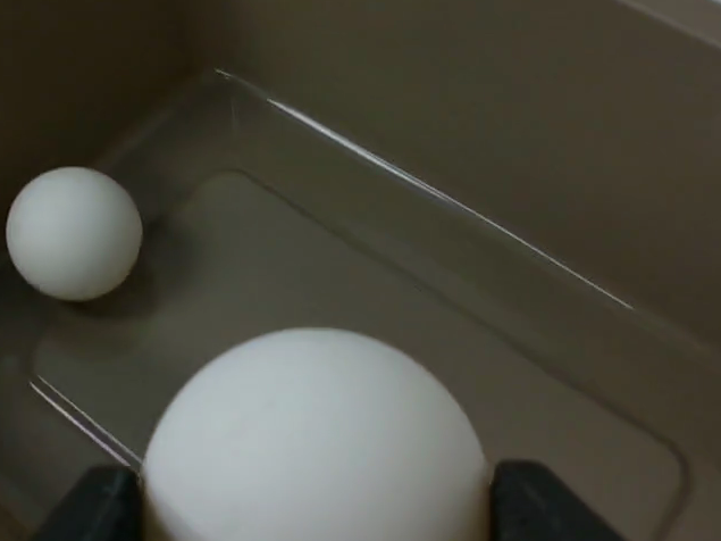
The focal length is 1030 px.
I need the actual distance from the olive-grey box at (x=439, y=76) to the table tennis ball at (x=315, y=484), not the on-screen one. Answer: roughly 0.24 m
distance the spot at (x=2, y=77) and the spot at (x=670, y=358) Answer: roughly 0.22 m
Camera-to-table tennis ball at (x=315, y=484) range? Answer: roughly 0.10 m
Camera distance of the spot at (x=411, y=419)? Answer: roughly 0.11 m
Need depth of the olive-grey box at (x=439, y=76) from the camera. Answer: roughly 0.32 m
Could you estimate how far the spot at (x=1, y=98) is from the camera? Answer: roughly 0.31 m
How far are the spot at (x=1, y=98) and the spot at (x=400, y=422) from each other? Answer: roughly 0.24 m
